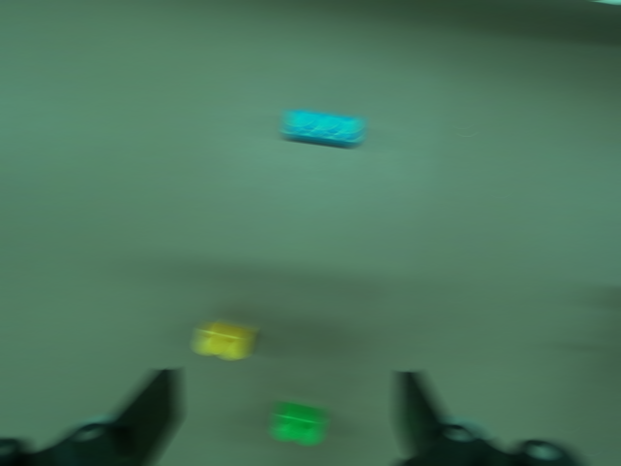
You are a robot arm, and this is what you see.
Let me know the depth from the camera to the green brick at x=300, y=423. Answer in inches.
20.8

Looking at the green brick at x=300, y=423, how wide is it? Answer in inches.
2.5

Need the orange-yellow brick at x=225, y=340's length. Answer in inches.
2.5

